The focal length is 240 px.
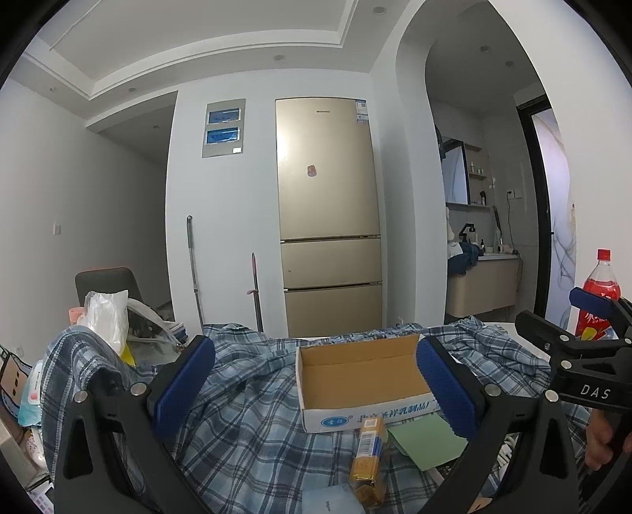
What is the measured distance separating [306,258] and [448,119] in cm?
190.5

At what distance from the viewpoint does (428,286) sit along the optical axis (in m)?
1.389

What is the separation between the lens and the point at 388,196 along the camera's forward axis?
1683mm

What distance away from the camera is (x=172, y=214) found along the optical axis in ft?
5.220

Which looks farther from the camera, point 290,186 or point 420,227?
point 420,227

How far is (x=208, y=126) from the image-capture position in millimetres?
1541

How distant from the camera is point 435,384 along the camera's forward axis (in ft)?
0.284

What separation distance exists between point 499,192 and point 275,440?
8.256ft

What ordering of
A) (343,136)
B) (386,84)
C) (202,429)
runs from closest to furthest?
(202,429) → (343,136) → (386,84)

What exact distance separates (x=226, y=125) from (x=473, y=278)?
6.907 ft

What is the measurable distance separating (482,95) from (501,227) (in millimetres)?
1304

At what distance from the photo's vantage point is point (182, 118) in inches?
59.19

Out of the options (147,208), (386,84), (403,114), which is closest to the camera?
(403,114)

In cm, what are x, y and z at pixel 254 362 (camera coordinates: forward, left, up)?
(39.9, 10.8, -17.0)

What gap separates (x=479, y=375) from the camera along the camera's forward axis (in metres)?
0.306

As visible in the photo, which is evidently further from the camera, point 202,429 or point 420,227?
point 420,227

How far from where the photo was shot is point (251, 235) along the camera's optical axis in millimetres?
1671

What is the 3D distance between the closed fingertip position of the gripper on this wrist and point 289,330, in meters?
1.165

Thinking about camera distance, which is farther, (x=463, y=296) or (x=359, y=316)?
(x=463, y=296)

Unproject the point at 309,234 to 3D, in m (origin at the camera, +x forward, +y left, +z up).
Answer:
(1.209, 0.032, 0.161)

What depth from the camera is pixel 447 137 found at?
1714 mm

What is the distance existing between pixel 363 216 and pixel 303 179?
0.366 m

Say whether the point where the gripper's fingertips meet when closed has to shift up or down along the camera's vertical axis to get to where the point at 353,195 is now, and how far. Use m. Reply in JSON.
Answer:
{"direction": "up", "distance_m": 0.400}

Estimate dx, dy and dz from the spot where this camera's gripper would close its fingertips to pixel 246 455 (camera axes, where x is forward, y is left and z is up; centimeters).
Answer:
(5.9, 7.2, -16.1)

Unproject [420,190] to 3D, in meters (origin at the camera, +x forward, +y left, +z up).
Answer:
(1.322, -0.634, 0.462)

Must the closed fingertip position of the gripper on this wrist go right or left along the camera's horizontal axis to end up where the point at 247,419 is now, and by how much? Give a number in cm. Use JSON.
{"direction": "left", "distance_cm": 8.4}

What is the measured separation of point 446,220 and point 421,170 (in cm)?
35.3
